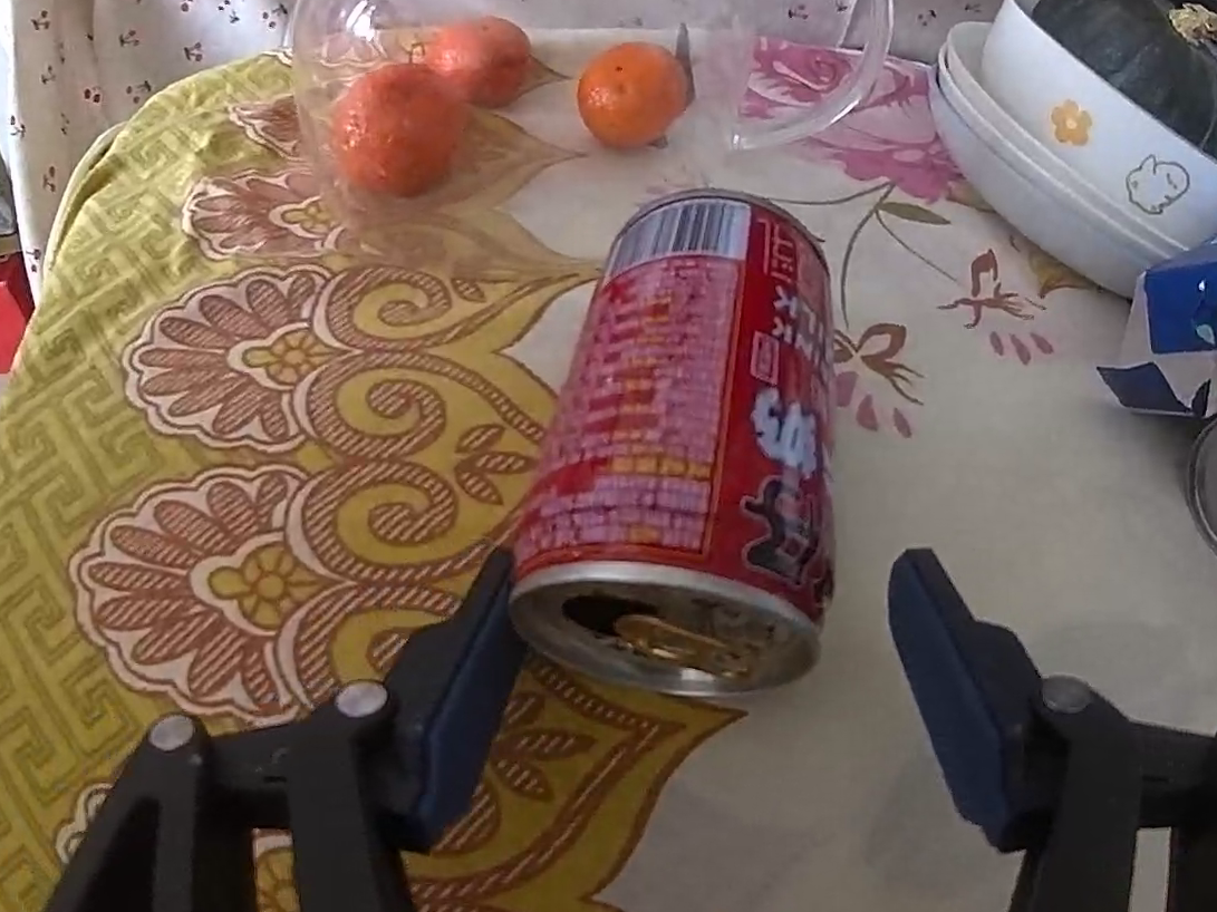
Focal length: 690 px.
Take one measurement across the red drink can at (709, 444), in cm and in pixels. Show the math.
Real span ≈ 4.4 cm
Endpoints: (552, 416), (831, 467)
Span in pixels = √((831 − 552)² + (467 − 416)²) = 284 px
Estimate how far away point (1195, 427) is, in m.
0.20
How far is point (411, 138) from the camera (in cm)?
17.7
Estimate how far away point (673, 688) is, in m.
0.11
